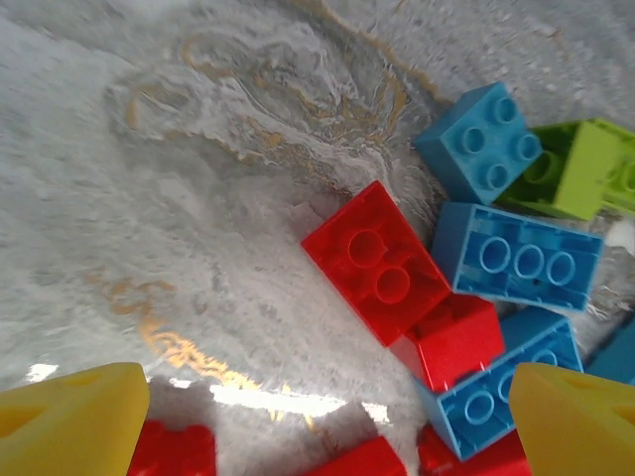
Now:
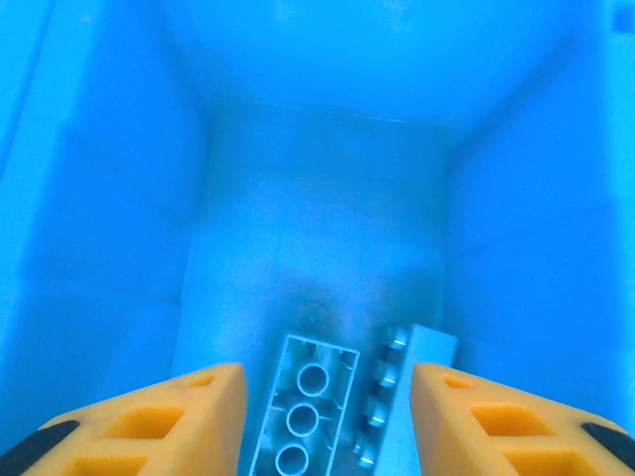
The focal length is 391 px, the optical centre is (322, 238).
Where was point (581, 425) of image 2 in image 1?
on the gripper
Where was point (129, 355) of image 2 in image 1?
out of view
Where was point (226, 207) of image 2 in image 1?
out of view
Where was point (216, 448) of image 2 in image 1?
on the gripper
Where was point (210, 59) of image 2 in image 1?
out of view
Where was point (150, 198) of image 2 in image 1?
out of view
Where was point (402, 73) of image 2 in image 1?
out of view
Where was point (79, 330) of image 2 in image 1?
out of view
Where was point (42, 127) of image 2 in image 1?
out of view
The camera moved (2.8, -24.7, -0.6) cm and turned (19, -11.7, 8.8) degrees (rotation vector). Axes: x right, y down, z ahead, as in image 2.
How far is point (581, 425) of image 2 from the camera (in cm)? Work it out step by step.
In image 1: it moves with the camera, so can't triangulate
Depth: about 6.1 cm
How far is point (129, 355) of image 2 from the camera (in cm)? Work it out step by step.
In image 1: out of view, so can't triangulate
Depth: about 13.5 cm
